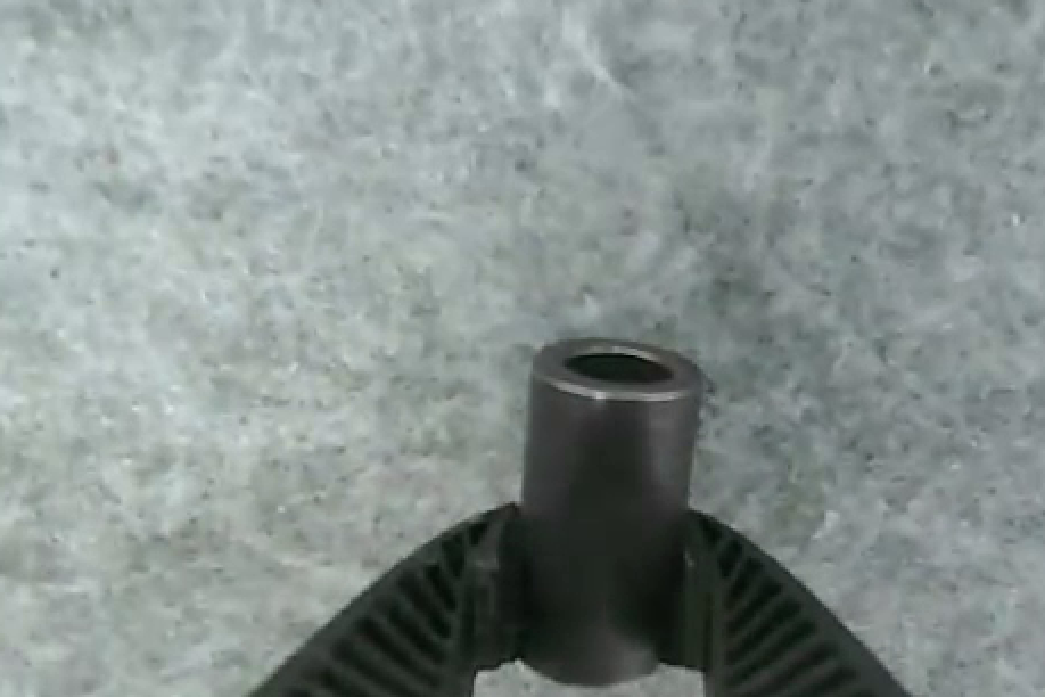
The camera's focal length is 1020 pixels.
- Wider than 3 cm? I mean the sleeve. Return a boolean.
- False
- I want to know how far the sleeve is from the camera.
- ~11.3 cm
